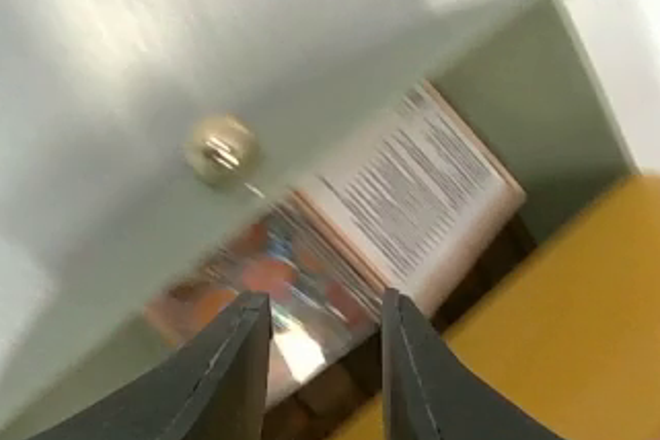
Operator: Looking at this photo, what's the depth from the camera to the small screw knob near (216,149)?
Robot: The camera is 9.8 inches from the small screw knob near (216,149).
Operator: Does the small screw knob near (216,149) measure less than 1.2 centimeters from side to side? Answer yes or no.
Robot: no
